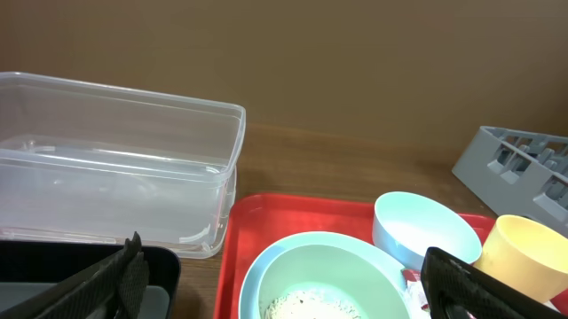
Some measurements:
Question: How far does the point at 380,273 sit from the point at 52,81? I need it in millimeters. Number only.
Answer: 459

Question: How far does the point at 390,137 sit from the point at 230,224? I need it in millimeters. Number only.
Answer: 469

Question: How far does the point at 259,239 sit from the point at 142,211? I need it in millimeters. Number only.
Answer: 129

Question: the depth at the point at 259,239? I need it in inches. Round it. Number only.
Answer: 13

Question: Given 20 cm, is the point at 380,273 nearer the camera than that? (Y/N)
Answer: N

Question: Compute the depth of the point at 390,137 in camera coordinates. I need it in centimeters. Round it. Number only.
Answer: 66

